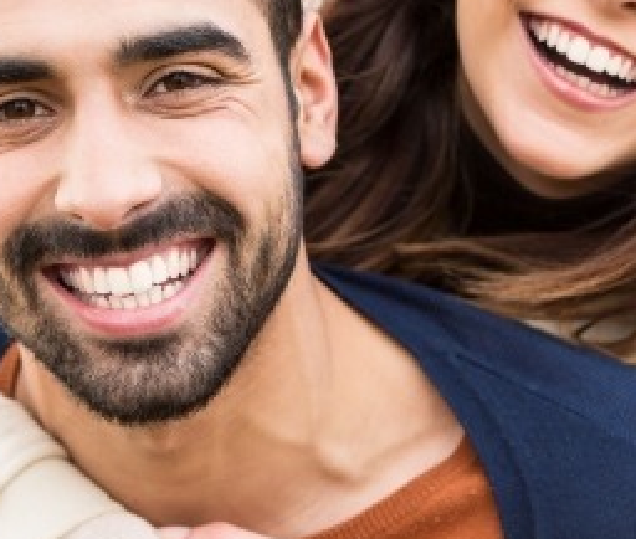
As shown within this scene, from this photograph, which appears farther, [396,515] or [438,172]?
[438,172]

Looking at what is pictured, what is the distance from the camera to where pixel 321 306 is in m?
2.06

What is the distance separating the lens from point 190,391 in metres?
1.84

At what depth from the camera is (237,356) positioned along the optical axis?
1877 mm

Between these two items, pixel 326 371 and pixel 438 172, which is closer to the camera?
pixel 326 371

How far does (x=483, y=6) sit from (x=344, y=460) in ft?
2.08

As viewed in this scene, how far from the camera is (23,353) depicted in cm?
211

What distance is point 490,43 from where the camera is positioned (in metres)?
2.34

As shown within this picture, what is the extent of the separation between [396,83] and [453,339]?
22.3 inches

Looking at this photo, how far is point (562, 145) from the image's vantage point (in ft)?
7.41

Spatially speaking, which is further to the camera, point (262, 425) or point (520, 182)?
point (520, 182)

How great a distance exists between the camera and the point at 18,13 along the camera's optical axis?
1.79 metres

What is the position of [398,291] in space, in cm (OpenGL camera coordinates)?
(9, -3, -216)

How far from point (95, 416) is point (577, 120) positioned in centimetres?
70

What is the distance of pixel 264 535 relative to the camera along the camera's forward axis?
1996mm

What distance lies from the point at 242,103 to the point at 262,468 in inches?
15.6

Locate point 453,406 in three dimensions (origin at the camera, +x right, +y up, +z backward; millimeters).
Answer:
(141, -142, -1996)

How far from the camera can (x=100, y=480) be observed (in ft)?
6.73

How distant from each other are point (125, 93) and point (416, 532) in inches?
21.7

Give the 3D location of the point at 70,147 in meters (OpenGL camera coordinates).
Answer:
(-0.23, 0.11, -1.79)

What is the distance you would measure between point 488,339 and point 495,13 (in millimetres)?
470
